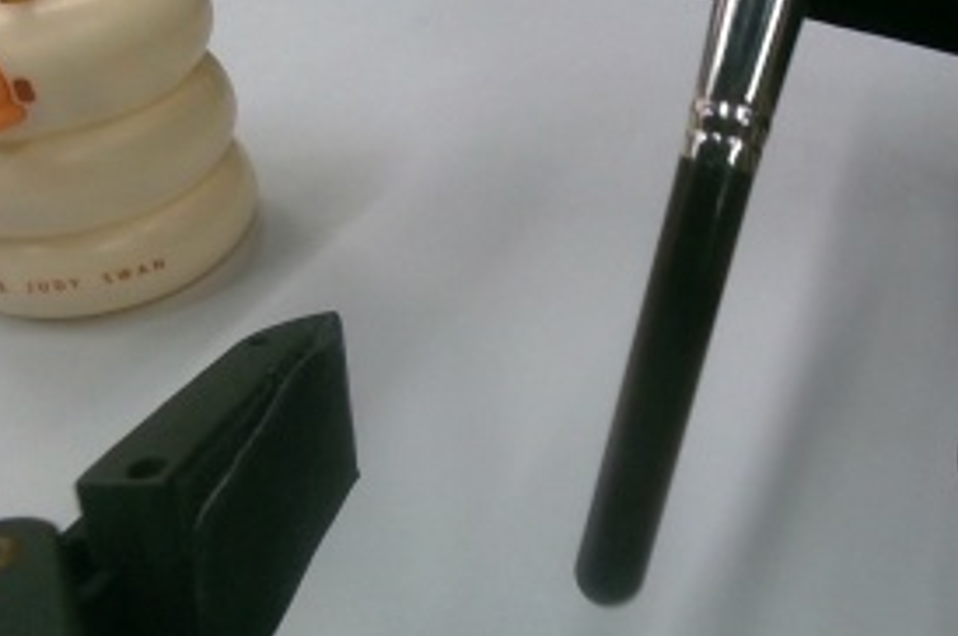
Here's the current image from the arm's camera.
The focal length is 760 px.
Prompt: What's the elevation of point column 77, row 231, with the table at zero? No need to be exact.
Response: Its height is 37 millimetres.

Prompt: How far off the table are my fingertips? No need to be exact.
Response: I'd estimate 100 millimetres.

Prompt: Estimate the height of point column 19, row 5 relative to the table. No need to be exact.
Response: It's 99 millimetres up.

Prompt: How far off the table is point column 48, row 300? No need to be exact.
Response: Its height is 15 millimetres.

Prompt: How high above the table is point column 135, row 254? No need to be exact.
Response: Its height is 25 millimetres.

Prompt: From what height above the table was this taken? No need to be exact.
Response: It's 181 millimetres up.

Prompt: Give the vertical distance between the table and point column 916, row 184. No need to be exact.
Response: It's 0 millimetres up.

